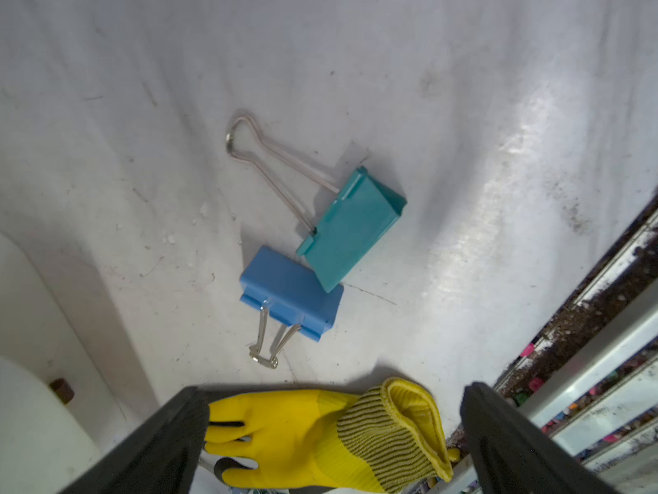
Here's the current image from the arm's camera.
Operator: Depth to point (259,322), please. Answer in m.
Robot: 0.188 metres
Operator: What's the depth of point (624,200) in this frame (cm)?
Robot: 10.1 centimetres
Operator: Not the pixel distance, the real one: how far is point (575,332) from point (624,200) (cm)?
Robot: 8.0 centimetres
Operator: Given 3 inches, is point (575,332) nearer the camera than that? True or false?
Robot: false
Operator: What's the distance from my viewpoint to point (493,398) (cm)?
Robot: 8.2 centimetres
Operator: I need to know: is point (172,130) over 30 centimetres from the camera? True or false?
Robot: false
